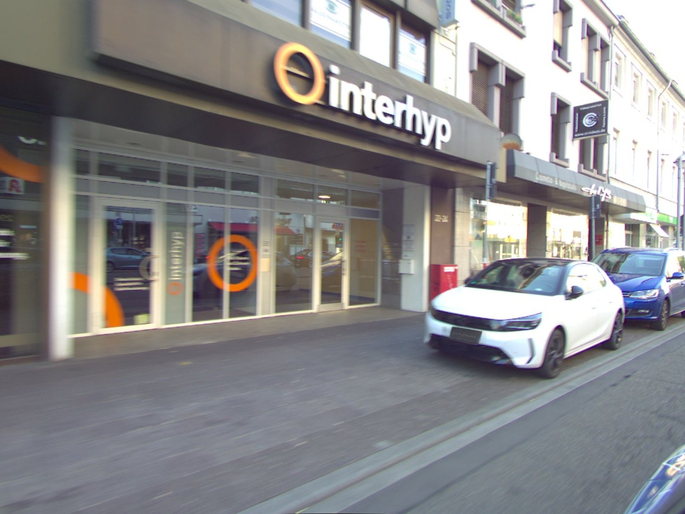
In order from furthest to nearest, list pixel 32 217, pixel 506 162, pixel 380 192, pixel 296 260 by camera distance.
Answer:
1. pixel 296 260
2. pixel 380 192
3. pixel 506 162
4. pixel 32 217

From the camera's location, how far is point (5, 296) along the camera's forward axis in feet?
18.6

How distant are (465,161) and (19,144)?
7402 mm

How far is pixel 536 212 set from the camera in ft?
48.9

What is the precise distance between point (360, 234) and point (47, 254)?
351 inches

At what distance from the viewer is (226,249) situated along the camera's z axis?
980 cm

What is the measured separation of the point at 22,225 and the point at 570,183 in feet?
41.0

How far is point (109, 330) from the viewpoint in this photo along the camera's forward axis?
700cm

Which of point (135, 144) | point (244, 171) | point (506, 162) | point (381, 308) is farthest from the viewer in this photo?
point (381, 308)

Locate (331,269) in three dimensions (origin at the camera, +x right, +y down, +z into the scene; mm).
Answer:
(-388, 389, 14101)

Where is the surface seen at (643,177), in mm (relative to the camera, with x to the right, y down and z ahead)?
(15464, -3932, 22092)

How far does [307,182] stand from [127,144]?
4204mm

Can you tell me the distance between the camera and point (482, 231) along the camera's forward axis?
12.8 meters

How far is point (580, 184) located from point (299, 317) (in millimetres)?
9263

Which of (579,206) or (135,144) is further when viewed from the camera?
(579,206)

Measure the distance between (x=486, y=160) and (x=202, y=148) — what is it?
5.47 m

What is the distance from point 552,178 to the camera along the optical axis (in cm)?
1127

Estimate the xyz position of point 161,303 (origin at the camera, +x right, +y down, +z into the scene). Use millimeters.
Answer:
(-3235, 805, 7537)

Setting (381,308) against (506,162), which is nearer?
(506,162)

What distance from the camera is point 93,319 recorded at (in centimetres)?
682

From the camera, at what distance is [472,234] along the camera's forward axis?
12.3 meters

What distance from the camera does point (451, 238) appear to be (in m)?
10.9

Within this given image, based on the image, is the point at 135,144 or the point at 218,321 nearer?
the point at 135,144
